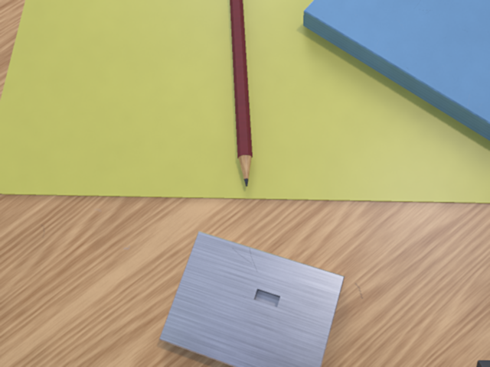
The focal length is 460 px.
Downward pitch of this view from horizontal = 70°
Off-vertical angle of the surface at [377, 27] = 90°
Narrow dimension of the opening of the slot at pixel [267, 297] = 0.5 cm
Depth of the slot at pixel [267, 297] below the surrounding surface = 0.7 cm
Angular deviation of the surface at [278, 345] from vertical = 90°
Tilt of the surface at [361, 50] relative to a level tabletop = 89°
